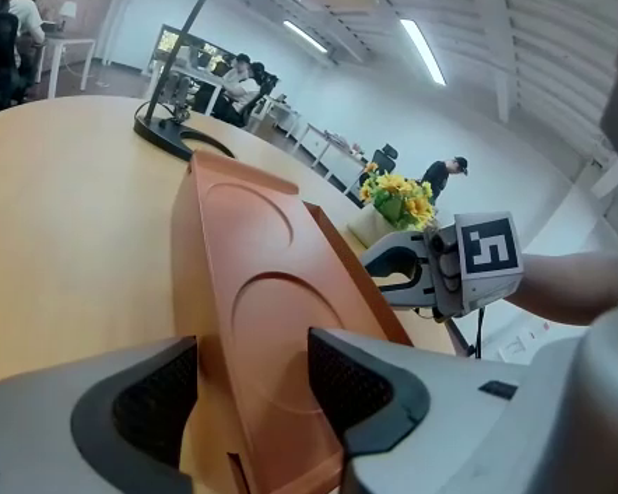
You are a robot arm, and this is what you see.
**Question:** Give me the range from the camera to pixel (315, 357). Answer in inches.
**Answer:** 4.6

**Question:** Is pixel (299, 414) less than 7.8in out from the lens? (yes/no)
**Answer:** Yes.

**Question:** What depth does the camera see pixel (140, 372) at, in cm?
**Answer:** 5.6

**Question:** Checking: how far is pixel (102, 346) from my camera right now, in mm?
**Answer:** 96

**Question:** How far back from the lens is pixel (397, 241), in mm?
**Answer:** 254

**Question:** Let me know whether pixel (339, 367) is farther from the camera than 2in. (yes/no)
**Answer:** Yes.

